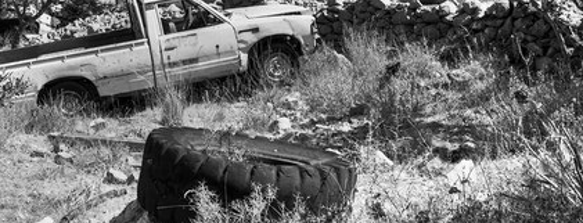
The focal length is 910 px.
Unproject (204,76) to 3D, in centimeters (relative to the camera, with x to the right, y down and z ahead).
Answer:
(-115, -46, 1191)

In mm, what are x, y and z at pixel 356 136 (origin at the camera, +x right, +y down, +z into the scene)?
(655, 253, 9420)

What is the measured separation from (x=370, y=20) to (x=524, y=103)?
18.6ft

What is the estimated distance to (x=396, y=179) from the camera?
7403 mm

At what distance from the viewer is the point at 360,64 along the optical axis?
39.4 ft

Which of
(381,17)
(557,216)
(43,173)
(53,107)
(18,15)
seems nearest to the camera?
(557,216)

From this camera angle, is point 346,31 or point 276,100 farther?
point 346,31

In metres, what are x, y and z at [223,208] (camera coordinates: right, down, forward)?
(-0.47, 0.67, 6.23)

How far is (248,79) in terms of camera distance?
12.2 metres

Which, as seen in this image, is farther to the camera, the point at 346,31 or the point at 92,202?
the point at 346,31

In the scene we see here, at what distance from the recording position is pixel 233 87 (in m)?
12.1

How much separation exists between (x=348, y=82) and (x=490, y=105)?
6.38 feet

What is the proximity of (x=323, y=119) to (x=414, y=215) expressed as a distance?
4.45 m

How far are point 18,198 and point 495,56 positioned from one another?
6.61 m

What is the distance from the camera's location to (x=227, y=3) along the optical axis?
1962 cm

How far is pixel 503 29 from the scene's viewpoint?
12.4m

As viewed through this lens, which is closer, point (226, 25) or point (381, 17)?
point (226, 25)

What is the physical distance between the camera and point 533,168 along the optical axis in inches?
252

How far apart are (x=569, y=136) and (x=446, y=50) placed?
7079 millimetres

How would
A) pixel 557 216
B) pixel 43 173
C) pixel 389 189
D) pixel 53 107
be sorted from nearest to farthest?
pixel 557 216
pixel 389 189
pixel 43 173
pixel 53 107

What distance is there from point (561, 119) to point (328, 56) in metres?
6.07

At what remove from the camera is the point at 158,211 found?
6.46 meters

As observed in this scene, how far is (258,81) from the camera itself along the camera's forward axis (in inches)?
483
